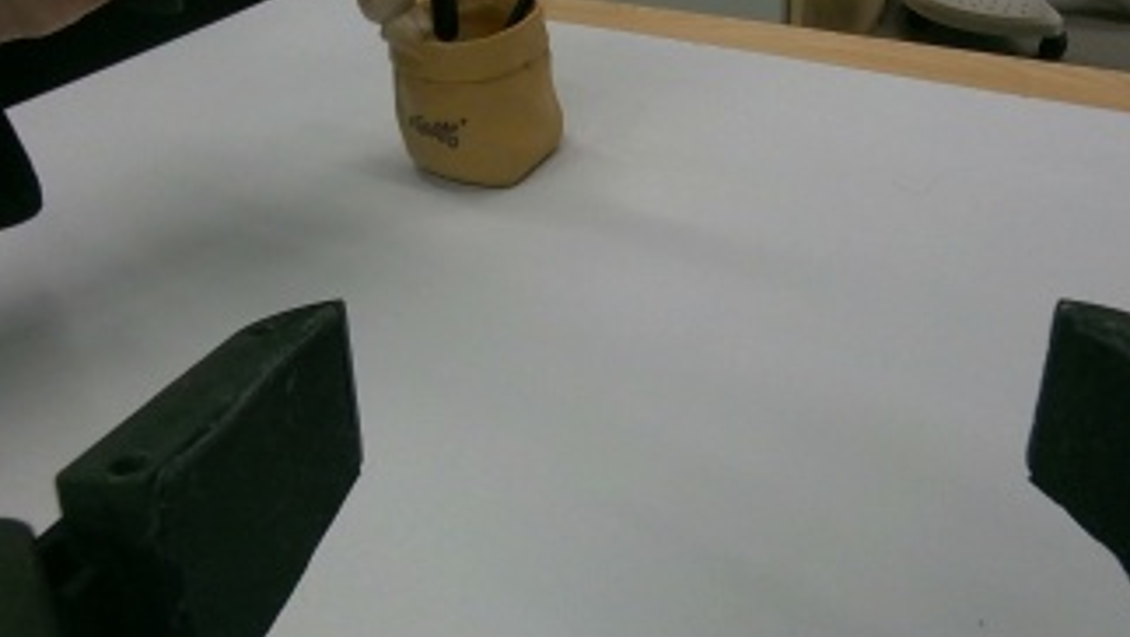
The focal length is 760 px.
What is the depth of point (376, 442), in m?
0.262
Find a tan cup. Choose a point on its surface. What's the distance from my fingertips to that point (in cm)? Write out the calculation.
Where the fingertips would meet: at (684, 326), depth ≈ 11.2 cm
Tan cup: at (481, 117), depth ≈ 35.8 cm
Ahead = object depth - fingertip depth = 35.8 - 11.2 = 24.6 cm
Right of the fingertips ≈ -7.7 cm
Down from the fingertips ≈ -8.4 cm
Distance = √(ahead² + right² + down²) = √(24.6² + (-7.7)² + (-8.4)²) = 27.1 cm
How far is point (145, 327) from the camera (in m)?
0.322
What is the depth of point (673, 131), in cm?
41.2
